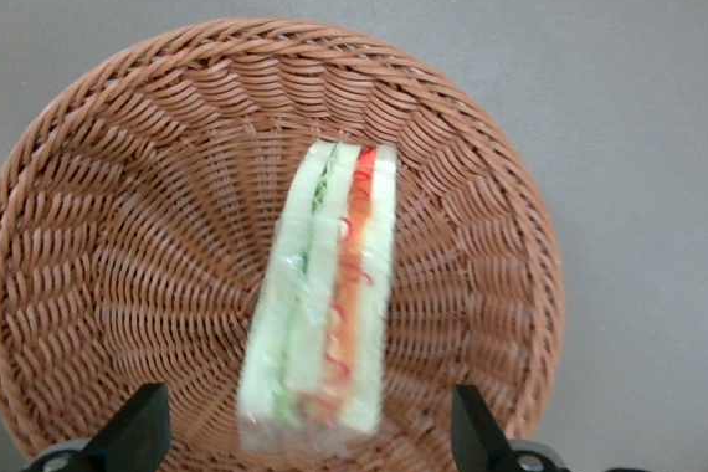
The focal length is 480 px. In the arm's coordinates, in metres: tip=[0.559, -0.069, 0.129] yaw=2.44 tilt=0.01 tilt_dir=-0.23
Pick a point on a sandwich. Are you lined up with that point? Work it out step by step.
Sandwich: at (323, 295)
Where the gripper would land: (316, 378)
Offset right in the picture ≈ 0.002 m
Offset up in the picture ≈ 0.024 m
Picture right, in the arm's axes = (cos(yaw), sin(yaw)) = (cos(2.44), sin(2.44)) = (-0.764, 0.645)
Picture up, in the arm's axes = (-sin(yaw), cos(yaw)) = (-0.645, -0.764)
Move = offset right × picture right + offset up × picture up = 0.002 × (-0.764, 0.645) + 0.024 × (-0.645, -0.764) = (-0.017, -0.017) m
Target = tip + move = (0.559, -0.069) + (-0.017, -0.017) = (0.542, -0.086) m
Length of the move = √((-0.017)² + (-0.017)²) = 0.024 m
Lined up (within 0.02 m)? 0.024 ≥ 0.02, so no
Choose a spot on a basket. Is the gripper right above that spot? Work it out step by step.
Basket: at (111, 244)
Where the gripper would land: (316, 378)
Offset right in the picture ≈ -0.125 m
Offset up in the picture ≈ 0.030 m
Picture right, in the arm's axes = (cos(yaw), sin(yaw)) = (cos(2.44), sin(2.44)) = (-0.764, 0.645)
Picture up, in the arm's axes = (-sin(yaw), cos(yaw)) = (-0.645, -0.764)
Move = offset right × picture right + offset up × picture up = -0.125 × (-0.764, 0.645) + 0.030 × (-0.645, -0.764) = (0.076, -0.104) m
Target = tip + move = (0.559, -0.069) + (0.076, -0.104) = (0.635, -0.173) m
Length of the move = √(0.076² + (-0.104)²) = 0.129 m
Lined up (within 0.02 m)? 0.129 ≥ 0.02, so no
